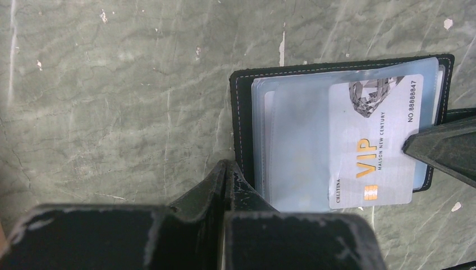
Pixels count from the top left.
Whats the length of the white VIP credit card
A rough figure will do. Don't use digits.
Eighty-two millimetres.
Tell me the distance between the camera and the white VIP credit card. A rough figure will do. Don't use digits.
One hundred forty-five millimetres.
Quick one: depth of the black card holder at (242, 78)? A rough figure will do. Don't use digits.
One hundred thirty-seven millimetres.
